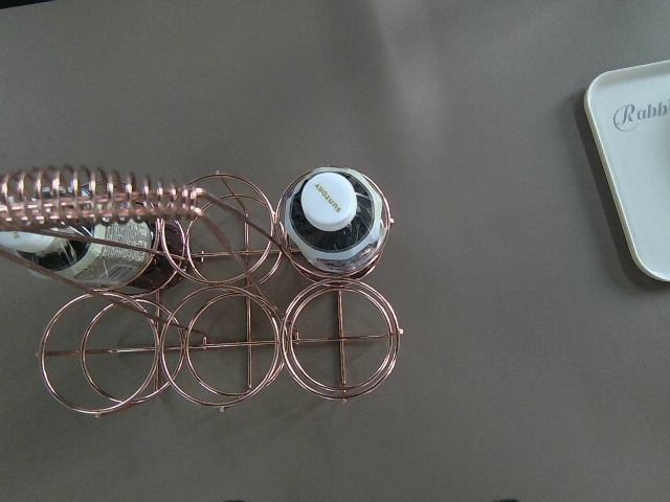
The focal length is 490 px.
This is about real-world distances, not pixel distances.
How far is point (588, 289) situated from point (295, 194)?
322 mm

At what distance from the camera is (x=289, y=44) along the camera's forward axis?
52.1 cm

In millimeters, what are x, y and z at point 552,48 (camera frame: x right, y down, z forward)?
(230, -218, 515)

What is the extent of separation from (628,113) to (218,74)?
427 millimetres

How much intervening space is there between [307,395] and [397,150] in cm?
25.8

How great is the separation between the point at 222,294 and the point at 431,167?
0.799ft

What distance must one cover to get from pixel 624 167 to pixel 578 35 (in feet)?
0.504

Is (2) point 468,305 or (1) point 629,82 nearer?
(2) point 468,305

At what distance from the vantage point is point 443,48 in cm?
51.7

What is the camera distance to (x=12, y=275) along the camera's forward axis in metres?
0.482

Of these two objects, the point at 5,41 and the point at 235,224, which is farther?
the point at 5,41

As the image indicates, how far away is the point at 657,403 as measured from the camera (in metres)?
0.447

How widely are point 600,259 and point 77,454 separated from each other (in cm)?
52.8

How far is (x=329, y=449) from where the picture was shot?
445 mm

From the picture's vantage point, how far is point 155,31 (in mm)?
527

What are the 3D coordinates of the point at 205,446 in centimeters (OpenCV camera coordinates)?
(-11.9, 17.7, 44.8)

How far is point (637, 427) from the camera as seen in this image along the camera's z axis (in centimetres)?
44.3

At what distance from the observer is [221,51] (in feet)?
1.709

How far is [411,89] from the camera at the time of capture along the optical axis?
1.671 ft

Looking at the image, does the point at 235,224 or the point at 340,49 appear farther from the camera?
the point at 340,49

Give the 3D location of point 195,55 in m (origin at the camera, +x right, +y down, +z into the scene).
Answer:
(-0.150, -0.212, 0.521)
